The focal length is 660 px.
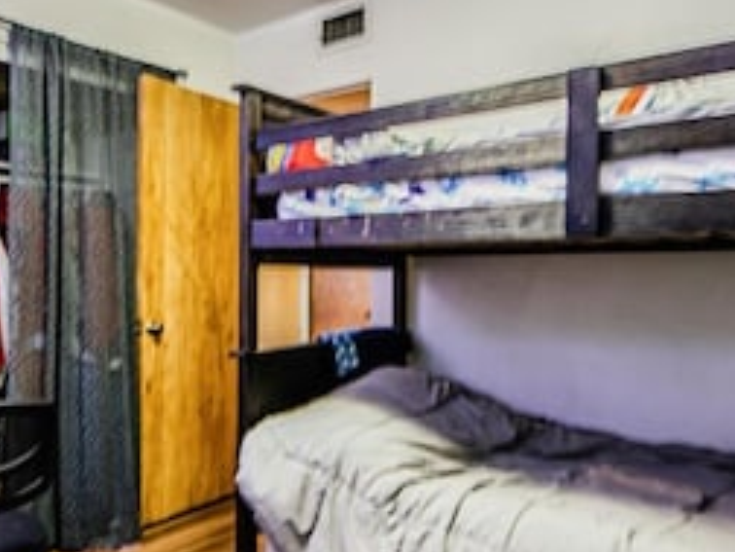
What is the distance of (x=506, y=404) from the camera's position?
2924 millimetres

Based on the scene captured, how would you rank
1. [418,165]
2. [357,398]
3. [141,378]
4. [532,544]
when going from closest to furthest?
[532,544] < [418,165] < [357,398] < [141,378]

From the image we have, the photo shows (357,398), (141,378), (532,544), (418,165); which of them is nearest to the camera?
(532,544)

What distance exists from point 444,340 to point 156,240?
140 centimetres

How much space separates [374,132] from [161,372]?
1.57 metres

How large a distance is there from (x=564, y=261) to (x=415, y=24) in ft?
4.26

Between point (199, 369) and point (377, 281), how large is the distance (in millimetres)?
1012

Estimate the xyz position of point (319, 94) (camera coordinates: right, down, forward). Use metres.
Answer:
(-0.30, -0.96, 3.56)

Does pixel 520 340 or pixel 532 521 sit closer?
pixel 532 521

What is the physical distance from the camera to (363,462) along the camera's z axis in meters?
1.88

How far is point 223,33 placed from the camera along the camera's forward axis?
3696mm

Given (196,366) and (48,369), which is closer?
(48,369)

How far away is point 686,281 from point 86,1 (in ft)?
9.04

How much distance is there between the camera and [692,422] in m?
2.61

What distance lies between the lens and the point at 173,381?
301 centimetres

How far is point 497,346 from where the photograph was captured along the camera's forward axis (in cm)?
297

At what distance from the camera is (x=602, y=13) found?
2822 millimetres

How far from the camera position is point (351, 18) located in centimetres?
338

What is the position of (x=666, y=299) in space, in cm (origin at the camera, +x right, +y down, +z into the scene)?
(103, 9, 266)

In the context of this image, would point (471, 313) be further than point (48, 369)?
Yes

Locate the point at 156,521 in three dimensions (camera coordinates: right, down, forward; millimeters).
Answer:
(-1006, 1147, 2901)

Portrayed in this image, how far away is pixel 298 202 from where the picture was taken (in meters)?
2.19

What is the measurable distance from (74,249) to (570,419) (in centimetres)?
214
